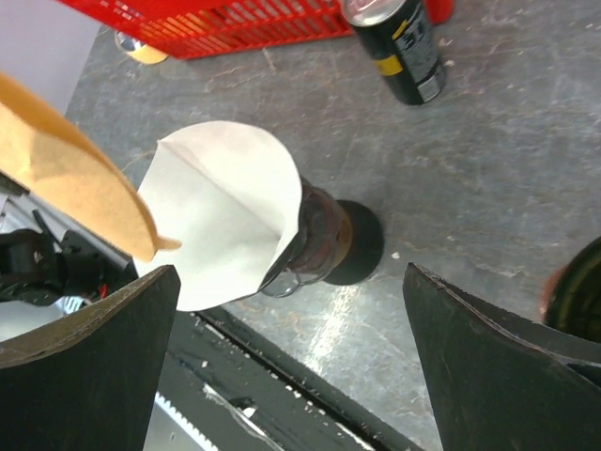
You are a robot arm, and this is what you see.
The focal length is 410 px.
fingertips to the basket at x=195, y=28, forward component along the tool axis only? 40 cm.
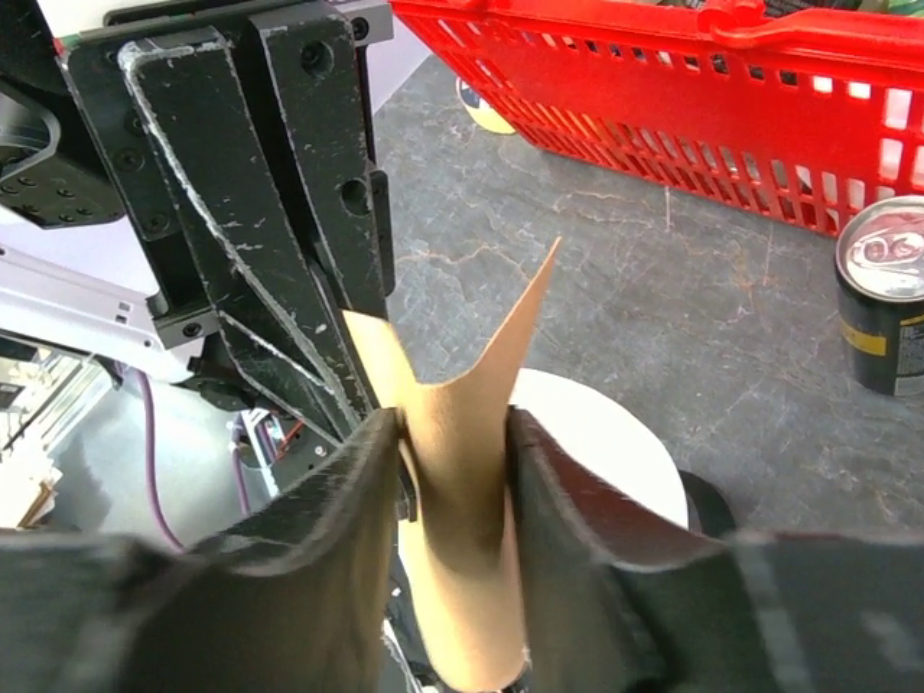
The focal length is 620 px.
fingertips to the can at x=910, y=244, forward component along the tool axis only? 13 cm.
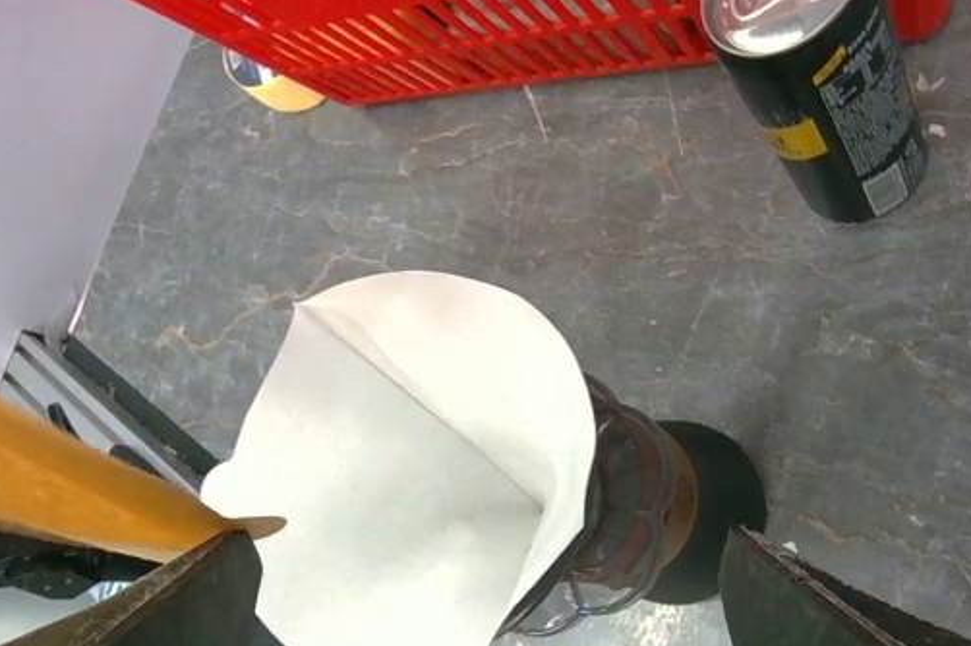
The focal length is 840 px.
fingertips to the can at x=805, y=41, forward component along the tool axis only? 19 cm.
